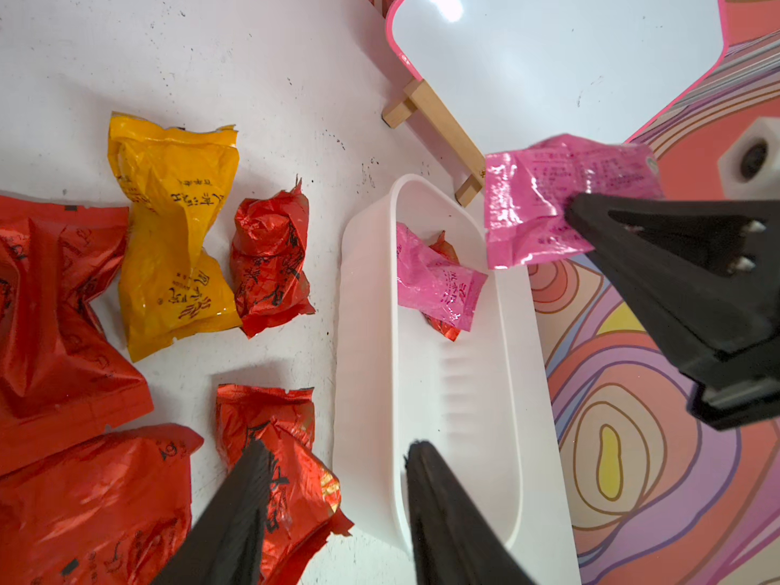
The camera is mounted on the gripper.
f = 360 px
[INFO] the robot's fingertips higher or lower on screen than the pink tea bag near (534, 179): lower
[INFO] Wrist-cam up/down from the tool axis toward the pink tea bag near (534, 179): up
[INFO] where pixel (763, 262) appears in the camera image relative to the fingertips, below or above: above
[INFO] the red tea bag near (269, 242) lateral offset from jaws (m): left: 0.04
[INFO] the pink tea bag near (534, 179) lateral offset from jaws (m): right: 0.10
